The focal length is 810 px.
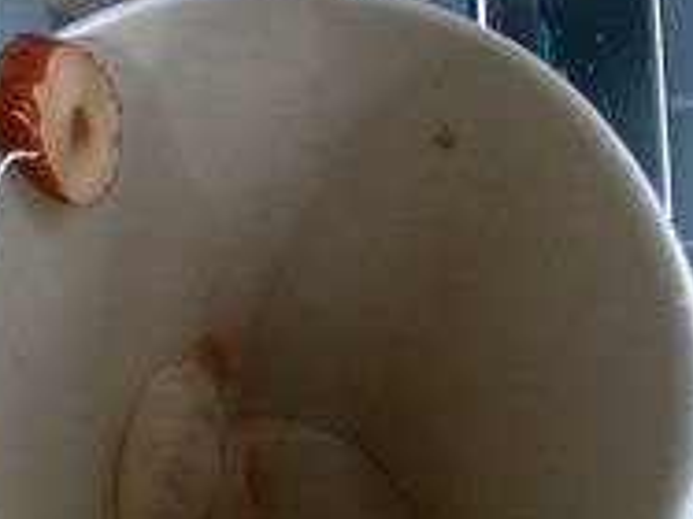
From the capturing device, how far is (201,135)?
0.11 m

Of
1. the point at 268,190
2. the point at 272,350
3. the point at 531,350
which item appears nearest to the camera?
the point at 531,350

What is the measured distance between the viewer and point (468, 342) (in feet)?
0.38

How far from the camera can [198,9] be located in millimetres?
94

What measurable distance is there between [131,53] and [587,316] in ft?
0.19

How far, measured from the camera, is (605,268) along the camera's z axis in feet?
0.30

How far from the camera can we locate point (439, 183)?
0.367 ft

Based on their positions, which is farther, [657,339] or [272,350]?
[272,350]

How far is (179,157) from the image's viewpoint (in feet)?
0.36

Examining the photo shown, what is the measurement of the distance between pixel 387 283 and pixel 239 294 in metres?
0.03

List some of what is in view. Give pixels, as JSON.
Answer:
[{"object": "red fruit slice", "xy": [53, 116]}]

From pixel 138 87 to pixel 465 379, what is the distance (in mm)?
60

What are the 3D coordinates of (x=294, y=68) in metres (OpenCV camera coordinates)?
(-0.007, -0.025, 0.107)

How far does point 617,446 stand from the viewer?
0.283 feet

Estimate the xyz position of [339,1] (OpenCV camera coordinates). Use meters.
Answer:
(-0.001, -0.031, 0.098)

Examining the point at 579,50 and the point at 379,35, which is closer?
the point at 379,35

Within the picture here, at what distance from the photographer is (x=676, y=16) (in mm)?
2013

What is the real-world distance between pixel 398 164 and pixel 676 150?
208.9cm
